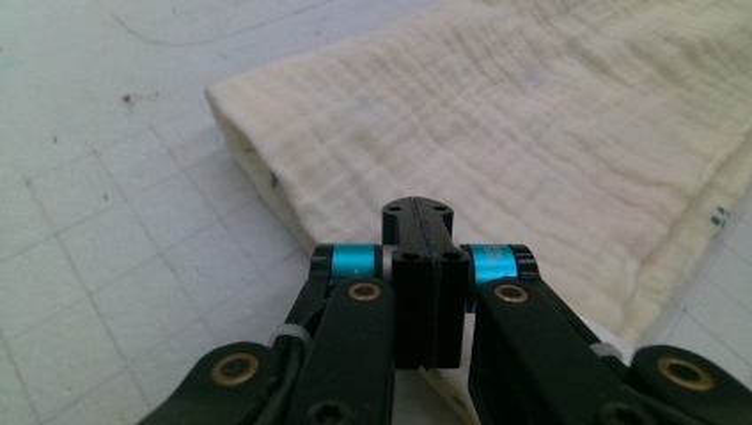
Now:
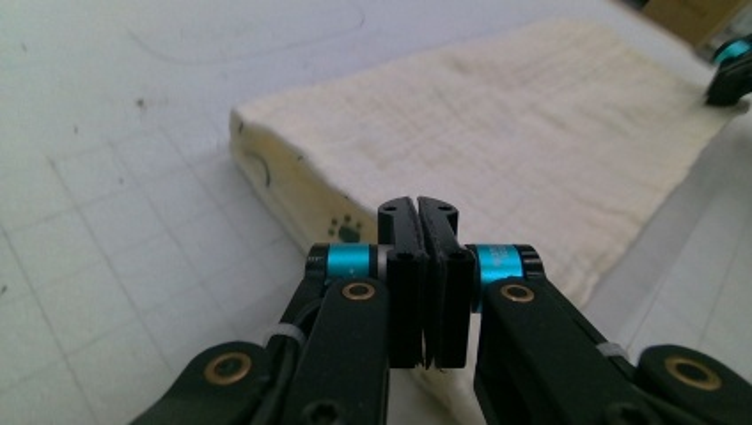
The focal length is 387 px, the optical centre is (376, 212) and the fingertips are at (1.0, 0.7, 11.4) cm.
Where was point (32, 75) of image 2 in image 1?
[8, 79]
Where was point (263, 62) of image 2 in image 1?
[267, 35]
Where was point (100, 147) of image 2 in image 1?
[82, 158]
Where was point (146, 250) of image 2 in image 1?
[135, 280]
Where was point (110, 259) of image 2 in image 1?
[94, 296]
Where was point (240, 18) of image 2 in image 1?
out of view
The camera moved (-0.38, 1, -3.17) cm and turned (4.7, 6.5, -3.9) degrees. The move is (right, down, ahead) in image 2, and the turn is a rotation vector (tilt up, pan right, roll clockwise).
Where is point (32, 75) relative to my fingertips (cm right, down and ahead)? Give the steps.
In image 1: (8, 79)
Lens distortion: small
Corrected for the turn = (8, 79) rotated by (-4.7, -6.5, 3.9) degrees = (-63, 71)
Parallax in x = -63 - 32 = -95 px
Pixels from centre = -63 - 376 = -439 px
Depth = (focal length × move right - pixels from centre × move ahead) / parallax = (387 × (-0.38) - (-439) × (-3.17)) / (-95) = (-147.06 - 1391.63) / (-95) = -1538.69 / (-95) = 16.2 cm
Right of the camera ≈ -14.6 cm
Down from the camera ≈ -5.8 cm
Offset = (right, down, depth) - fingertips = (-14.6, -5.8, 16.2) - (1.0, 0.7, 11.4) = (-15.6, -6.5, 4.8) cm
Would the fingertips close on that exact spot? no
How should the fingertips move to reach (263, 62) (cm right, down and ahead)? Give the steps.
In image 1: (267, 35)
Lens distortion: small
Corrected for the turn = (267, 35) rotated by (-4.7, -6.5, 3.9) degrees = (234, 58)
Parallax in x = 234 - 263 = -29 px
Pixels from centre = 234 - 376 = -142 px
Depth = (focal length × move right - pixels from centre × move ahead) / parallax = (387 × (-0.38) - (-142) × (-3.17)) / (-29) = (-147.06 - 450.14) / (-29) = -597.2 / (-29) = 20.6 cm
Right of the camera = (x - centre x) × depth / focal length = (263 - 376) × 20.6 / 387 = -6.0 cm
Down from the camera = (y - centre y) × depth / focal length = (62 - 212) × 20.6 / 387 = -8.0 cm
Offset = (right, down, depth) - fingertips = (-6.0, -8.0, 20.6) - (1.0, 0.7, 11.4) = (-7.0, -8.7, 9.2) cm
Would the fingertips close on that exact spot? no
